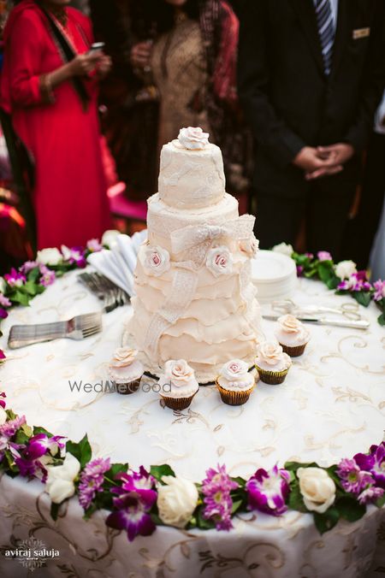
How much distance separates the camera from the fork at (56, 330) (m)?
1.538 meters
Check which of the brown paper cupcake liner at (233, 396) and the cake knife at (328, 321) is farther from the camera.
the cake knife
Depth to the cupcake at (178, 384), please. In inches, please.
52.0 inches
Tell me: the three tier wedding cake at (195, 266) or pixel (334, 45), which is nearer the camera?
the three tier wedding cake at (195, 266)
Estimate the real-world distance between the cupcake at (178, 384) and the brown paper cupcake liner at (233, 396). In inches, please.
3.9 inches
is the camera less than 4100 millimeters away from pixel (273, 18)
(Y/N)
Y
